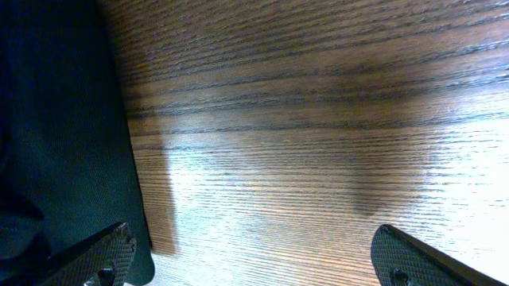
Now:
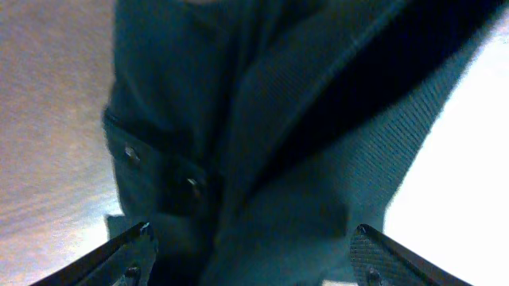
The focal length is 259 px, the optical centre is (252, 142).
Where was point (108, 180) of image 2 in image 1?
out of view
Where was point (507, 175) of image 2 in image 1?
[273, 207]
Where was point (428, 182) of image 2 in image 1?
[195, 196]
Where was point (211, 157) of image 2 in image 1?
out of view
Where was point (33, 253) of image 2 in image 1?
out of view
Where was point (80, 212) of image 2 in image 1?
out of view
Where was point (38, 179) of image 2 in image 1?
out of view
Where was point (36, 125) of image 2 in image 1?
out of view
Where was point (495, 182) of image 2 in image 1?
[263, 213]
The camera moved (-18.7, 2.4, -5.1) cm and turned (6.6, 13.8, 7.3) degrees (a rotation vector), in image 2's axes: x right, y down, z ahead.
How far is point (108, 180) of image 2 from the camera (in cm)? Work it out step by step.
Match in image 1: out of view, so can't triangulate
Depth ≈ 22.3 cm
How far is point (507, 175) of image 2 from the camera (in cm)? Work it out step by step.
Match in image 1: (273, 207)
Lens distortion: small
Corrected for the turn = (273, 207) rotated by (-6.6, -13.8, -7.3) degrees = (220, 241)
Disparity in x = 220 - 507 = -287 px
Pixels from centre = 220 - 252 = -32 px
Depth = (focal length * move right - pixels from centre * move ahead) / disparity = (259 * (-18.7) - (-32) * (-5.1)) / (-287) = (-4843.3 - 163.2) / (-287) = -5006.5 / (-287) = 17.4 cm
